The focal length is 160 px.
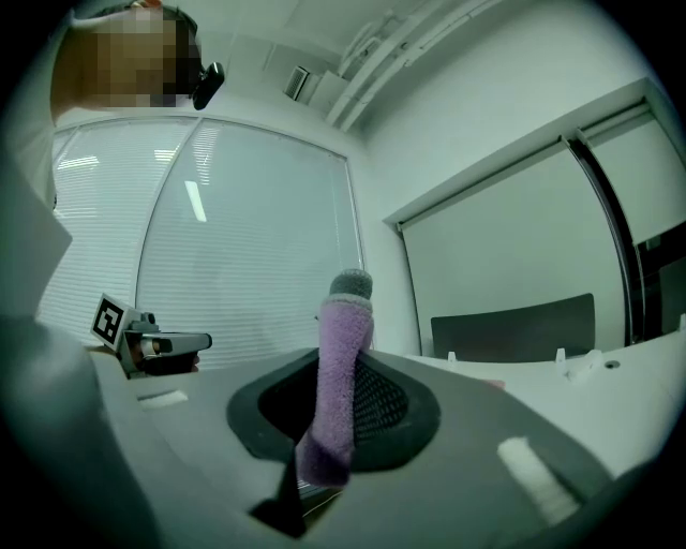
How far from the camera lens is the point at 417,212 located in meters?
1.191

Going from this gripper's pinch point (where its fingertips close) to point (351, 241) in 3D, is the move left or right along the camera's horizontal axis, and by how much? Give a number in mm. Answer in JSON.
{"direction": "right", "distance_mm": 73}

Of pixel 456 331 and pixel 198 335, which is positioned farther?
pixel 456 331

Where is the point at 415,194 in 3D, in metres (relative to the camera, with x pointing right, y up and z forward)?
(0.543, 0.559, 1.060)

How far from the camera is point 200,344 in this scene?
0.179 meters

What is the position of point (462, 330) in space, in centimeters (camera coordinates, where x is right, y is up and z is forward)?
(65.3, -32.2, 72.3)

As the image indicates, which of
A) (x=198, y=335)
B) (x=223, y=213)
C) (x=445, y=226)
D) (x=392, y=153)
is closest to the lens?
(x=198, y=335)

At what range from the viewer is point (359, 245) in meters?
1.094

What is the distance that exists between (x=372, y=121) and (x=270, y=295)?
2.080m

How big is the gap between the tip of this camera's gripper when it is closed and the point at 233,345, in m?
0.751

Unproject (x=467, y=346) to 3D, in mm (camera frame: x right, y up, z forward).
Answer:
(675, -404, 687)

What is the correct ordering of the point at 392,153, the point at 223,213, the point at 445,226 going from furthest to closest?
the point at 392,153 → the point at 445,226 → the point at 223,213

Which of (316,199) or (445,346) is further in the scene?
(316,199)

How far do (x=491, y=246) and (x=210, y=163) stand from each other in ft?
5.687

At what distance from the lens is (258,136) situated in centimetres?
89.6

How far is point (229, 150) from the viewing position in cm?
77.4

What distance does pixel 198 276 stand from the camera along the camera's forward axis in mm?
602

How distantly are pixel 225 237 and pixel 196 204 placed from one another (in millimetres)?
257

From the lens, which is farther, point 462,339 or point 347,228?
point 347,228

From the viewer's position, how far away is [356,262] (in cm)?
104.5

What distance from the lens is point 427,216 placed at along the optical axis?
1.134 metres

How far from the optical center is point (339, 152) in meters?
1.216

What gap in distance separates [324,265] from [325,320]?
843 millimetres

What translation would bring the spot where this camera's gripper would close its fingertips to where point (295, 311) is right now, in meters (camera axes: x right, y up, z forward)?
(-0.225, -0.152, 0.685)

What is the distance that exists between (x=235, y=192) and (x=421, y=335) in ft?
5.146

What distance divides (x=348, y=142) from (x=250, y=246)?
1417 mm

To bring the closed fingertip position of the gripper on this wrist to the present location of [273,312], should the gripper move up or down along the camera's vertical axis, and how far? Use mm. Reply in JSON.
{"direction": "down", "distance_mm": 148}
